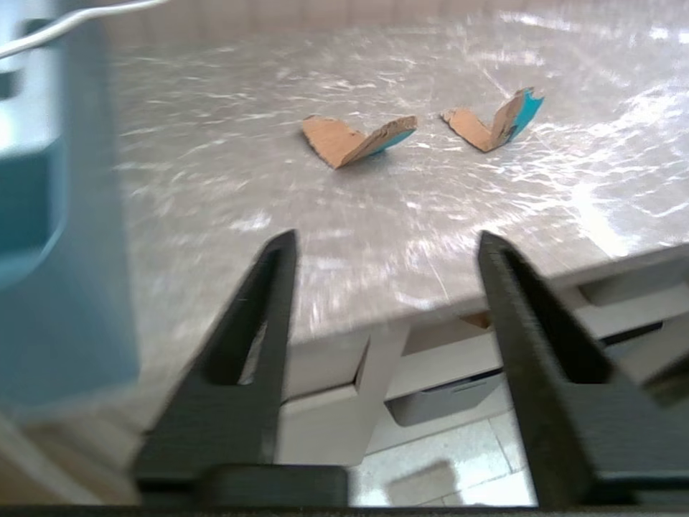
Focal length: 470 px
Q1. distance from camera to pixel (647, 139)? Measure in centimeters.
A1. Roughly 58.2 cm

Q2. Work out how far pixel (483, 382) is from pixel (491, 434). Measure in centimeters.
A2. Roughly 34.6 cm

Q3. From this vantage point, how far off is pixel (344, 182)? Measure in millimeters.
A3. Roughly 518 mm

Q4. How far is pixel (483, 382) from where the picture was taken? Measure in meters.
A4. Roughly 0.960 m

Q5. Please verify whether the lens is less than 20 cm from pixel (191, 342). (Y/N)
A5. N

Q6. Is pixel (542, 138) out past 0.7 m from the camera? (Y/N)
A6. N

